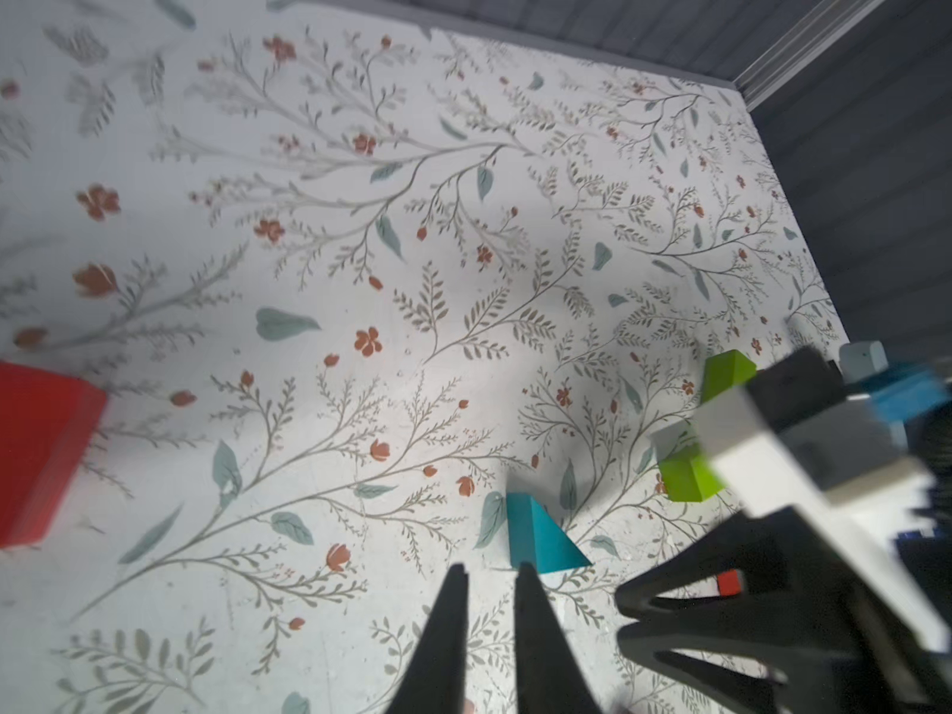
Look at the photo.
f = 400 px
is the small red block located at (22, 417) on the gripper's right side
Nope.
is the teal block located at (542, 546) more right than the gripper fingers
Yep.
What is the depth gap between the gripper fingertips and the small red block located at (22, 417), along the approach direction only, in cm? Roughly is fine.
Approx. 6 cm.
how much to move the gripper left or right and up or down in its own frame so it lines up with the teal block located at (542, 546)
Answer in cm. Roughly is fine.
Right: 3 cm / down: 10 cm.
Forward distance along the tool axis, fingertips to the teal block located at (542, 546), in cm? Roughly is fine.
Approx. 9 cm.
